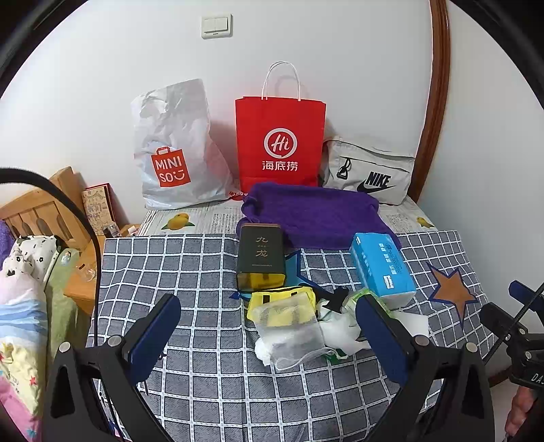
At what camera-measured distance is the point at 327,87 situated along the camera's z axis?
0.516 meters

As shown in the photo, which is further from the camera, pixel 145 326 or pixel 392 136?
pixel 392 136

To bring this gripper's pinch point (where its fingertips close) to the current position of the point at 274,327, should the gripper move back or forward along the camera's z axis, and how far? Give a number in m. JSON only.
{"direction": "forward", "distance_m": 0.151}

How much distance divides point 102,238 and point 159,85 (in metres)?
0.639

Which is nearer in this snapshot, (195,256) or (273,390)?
(273,390)

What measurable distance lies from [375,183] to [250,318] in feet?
1.705

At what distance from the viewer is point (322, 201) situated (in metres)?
0.572

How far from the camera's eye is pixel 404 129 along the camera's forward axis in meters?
0.607

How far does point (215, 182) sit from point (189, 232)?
14.5 cm

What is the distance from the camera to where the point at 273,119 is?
46.0cm

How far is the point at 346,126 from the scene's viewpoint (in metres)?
0.609

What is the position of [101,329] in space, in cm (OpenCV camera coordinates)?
(-30.5, 17.0, 26.2)

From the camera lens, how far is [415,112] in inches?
21.71

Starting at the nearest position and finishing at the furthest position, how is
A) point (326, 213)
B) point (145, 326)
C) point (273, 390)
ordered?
1. point (145, 326)
2. point (273, 390)
3. point (326, 213)

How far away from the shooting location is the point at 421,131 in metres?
0.606

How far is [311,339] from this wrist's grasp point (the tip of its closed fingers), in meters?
0.186

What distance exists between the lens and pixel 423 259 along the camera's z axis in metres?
0.421

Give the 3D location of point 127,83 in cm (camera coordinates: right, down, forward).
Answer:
(-46.0, -49.7, 42.2)

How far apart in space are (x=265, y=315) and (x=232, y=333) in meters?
0.061

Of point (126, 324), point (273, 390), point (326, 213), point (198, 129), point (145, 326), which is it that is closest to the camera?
point (145, 326)

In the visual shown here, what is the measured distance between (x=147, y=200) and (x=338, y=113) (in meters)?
0.655

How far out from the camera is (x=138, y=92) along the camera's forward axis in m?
0.456

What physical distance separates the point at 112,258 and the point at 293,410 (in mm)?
464

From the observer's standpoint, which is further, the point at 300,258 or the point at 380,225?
the point at 380,225

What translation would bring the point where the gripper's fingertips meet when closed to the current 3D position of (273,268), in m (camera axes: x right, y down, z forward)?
(0.008, 0.015, 0.195)

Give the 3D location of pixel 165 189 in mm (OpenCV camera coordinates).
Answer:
(-257, -117, 470)

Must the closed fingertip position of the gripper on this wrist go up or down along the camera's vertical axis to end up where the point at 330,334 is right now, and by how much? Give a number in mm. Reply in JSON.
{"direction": "down", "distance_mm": 106}
